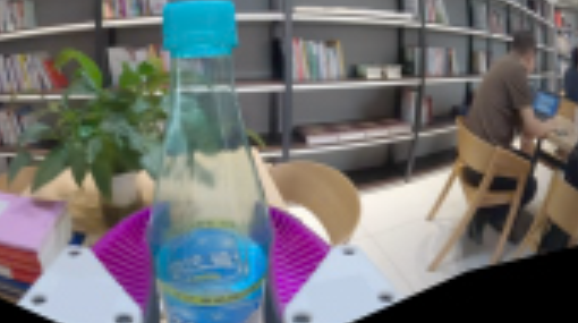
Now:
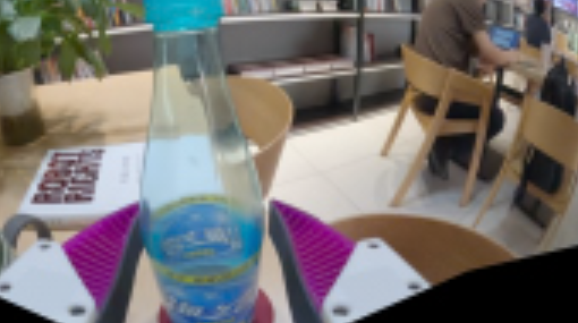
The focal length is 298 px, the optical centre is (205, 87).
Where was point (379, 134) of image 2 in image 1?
[427, 199]
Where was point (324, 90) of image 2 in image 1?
[382, 152]
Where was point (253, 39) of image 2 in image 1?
[319, 102]
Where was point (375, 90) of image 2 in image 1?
[429, 151]
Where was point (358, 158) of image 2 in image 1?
[407, 222]
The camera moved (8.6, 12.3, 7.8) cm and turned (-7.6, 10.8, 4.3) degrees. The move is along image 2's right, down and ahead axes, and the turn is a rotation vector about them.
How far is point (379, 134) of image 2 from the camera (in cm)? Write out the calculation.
Same point in image 1: (427, 199)
Lens distortion: too large to triangulate
Estimated depth ≈ 188.1 cm
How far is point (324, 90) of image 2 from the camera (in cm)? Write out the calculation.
Same point in image 1: (382, 152)
Lens distortion: too large to triangulate
Estimated depth ≈ 239.7 cm
